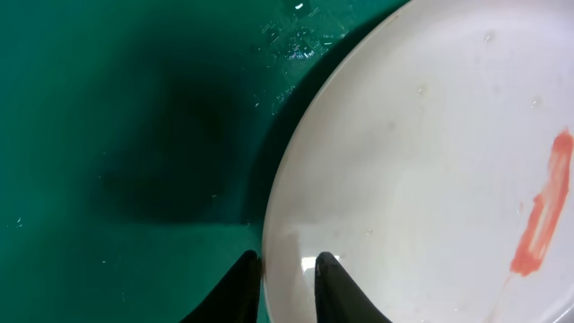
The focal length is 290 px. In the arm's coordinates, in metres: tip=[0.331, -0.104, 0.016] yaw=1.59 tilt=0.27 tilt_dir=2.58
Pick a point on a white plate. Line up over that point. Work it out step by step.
White plate: pixel (415, 173)
Going straight down, the gripper lands at: (283, 253)
Error right in the picture ≈ 0.050 m
Error up in the picture ≈ 0.027 m
Picture right, in the arm's axes = (cos(yaw), sin(yaw)) = (cos(1.59), sin(1.59)) = (-0.019, 1.000)
Picture up, in the arm's axes = (-sin(yaw), cos(yaw)) = (-1.000, -0.019)
Move = error right * picture right + error up * picture up = 0.050 * (-0.019, 1.000) + 0.027 * (-1.000, -0.019) = (-0.028, 0.049) m
Target = tip + move = (0.331, -0.104) + (-0.028, 0.049) = (0.303, -0.055) m
Length of the move = sqrt((-0.028)^2 + 0.049^2) = 0.056 m
Lined up to begin with (within 0.02 m)? 0.056 >= 0.02, so no
